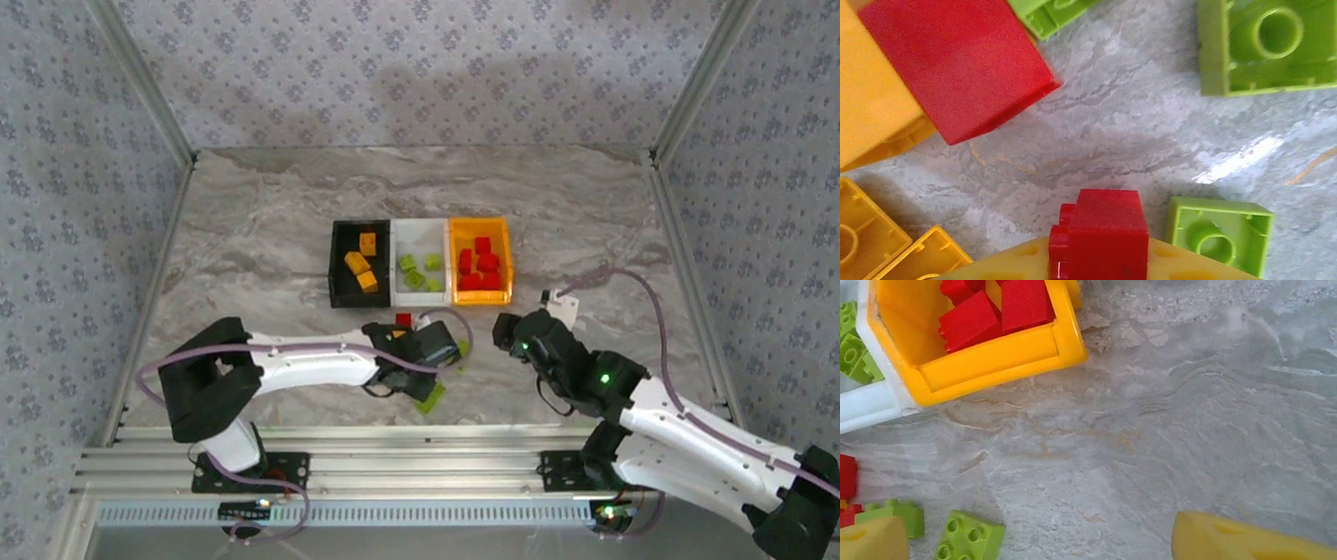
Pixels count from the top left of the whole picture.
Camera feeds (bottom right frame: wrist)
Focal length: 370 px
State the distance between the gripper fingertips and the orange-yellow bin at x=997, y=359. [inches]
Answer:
The orange-yellow bin at x=997, y=359 is 5.8 in away.
